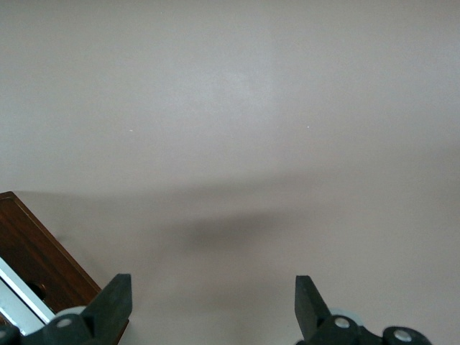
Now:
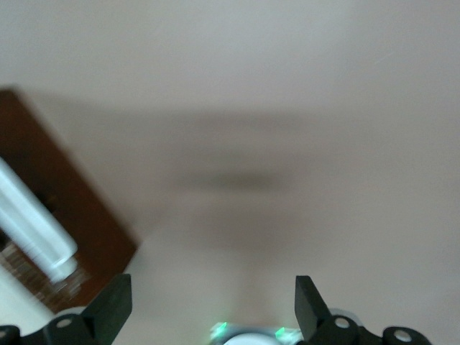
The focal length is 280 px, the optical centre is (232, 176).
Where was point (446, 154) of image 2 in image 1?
[375, 191]
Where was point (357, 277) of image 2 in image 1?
hidden
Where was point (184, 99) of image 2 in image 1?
[156, 180]
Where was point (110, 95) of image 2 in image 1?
[94, 187]
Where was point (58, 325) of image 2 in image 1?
on the gripper
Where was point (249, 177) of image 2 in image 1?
[220, 237]
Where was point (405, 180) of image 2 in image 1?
[351, 217]
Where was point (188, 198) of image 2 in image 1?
[170, 265]
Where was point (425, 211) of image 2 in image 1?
[376, 241]
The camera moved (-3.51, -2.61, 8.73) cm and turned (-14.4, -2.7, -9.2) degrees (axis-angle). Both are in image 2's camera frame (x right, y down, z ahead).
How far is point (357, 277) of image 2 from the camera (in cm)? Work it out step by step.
Same point in image 1: hidden, so can't triangulate
Depth by eye ~ 58.3 cm
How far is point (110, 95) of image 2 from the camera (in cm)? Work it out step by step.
Same point in image 1: (94, 187)
Lens distortion: small
With the camera's turn undone = (94, 187) rotated by (14.4, 2.7, 9.2) degrees = (112, 95)
Disparity in x = 112 - 110 = 2 px, too small to triangulate
Depth by eye ~ 45.3 cm
